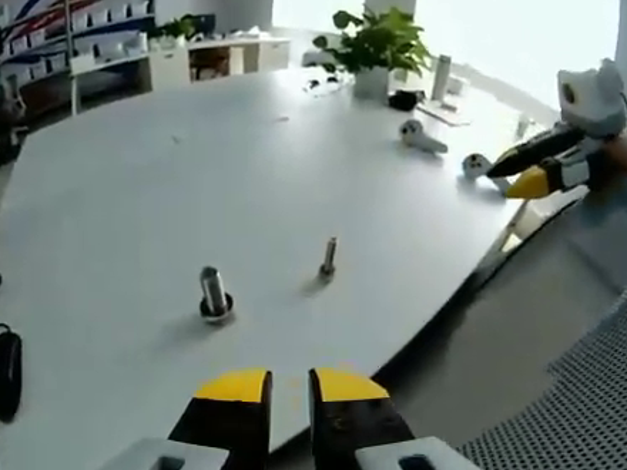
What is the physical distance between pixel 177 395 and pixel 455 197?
1.810 feet

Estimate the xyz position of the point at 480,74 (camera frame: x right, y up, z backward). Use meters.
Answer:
(1.495, 1.376, -2.063)

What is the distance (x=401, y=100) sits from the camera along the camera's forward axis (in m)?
0.943

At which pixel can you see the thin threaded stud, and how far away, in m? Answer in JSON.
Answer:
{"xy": [328, 258], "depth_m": 0.351}

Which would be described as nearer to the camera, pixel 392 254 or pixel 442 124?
pixel 392 254

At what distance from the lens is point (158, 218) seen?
40.7 cm

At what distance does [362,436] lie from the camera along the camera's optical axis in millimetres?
69

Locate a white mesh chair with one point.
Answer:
[607,359]

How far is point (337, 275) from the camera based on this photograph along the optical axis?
14.31 inches

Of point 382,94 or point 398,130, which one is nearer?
point 398,130

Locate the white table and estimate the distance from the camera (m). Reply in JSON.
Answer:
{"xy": [180, 174], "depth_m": 0.503}

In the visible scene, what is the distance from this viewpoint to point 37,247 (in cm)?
32.6

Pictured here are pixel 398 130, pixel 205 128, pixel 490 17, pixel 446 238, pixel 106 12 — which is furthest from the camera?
pixel 106 12

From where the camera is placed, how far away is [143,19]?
3.327 m

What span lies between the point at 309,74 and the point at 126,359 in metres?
1.324

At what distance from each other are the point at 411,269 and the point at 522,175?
19.2 centimetres

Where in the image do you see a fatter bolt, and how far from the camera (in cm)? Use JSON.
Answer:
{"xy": [214, 292], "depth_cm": 26.8}

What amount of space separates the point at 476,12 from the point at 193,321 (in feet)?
9.687

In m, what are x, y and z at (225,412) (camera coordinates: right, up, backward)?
(-0.025, -0.053, -0.076)

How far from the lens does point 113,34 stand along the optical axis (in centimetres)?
319.4

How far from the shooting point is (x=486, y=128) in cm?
98.0
